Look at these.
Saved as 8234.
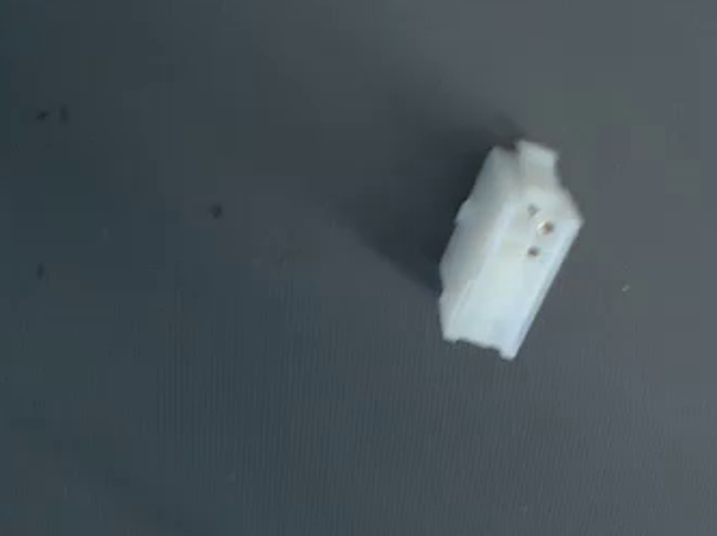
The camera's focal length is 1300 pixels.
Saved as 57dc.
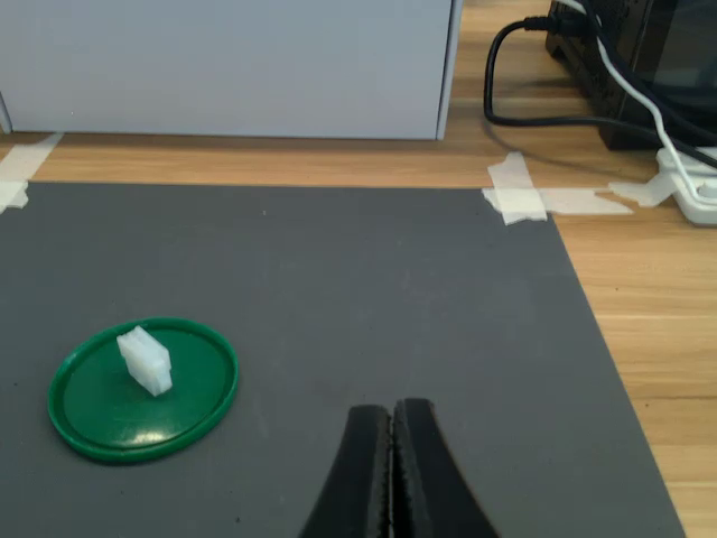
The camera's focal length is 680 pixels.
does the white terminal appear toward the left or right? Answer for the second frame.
left
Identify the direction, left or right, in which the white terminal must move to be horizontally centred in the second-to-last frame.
left
